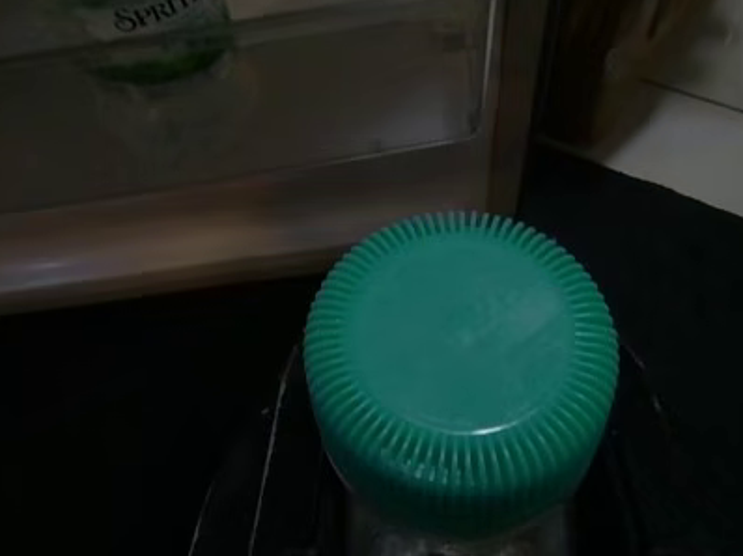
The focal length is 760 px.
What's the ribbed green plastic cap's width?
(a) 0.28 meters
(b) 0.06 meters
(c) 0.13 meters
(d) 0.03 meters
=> (d) 0.03 meters
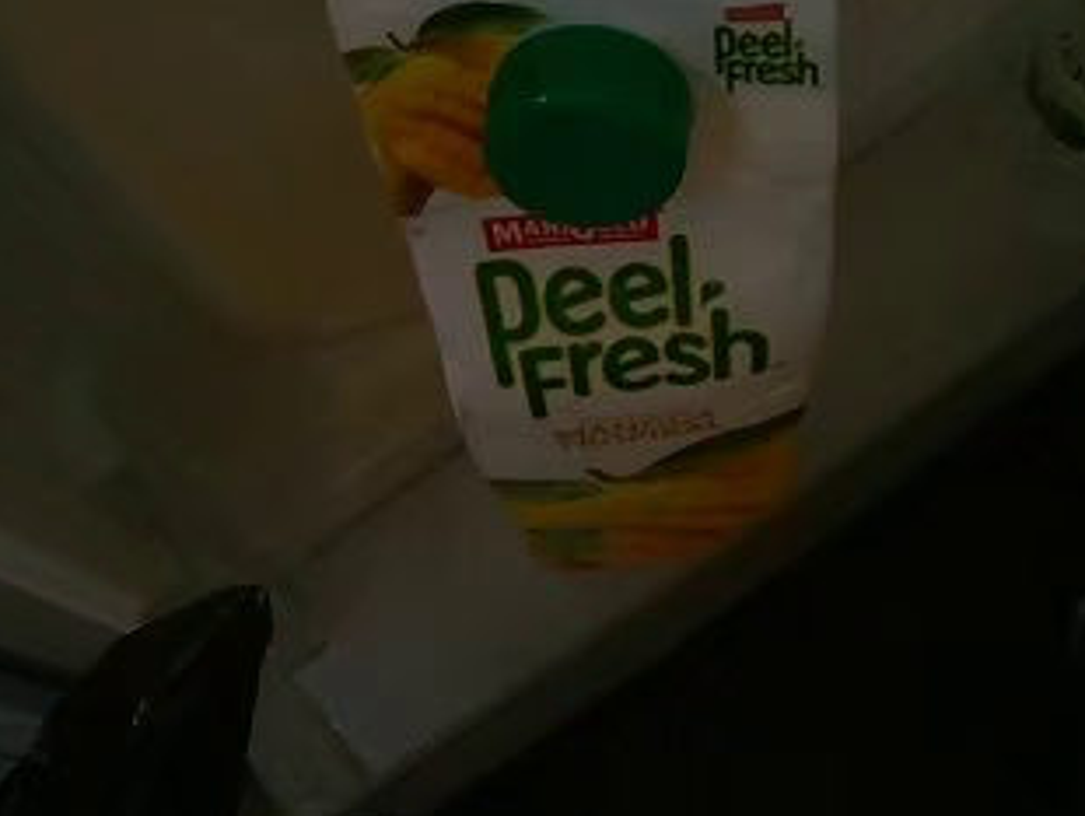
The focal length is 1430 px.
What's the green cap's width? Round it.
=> 0.02 meters
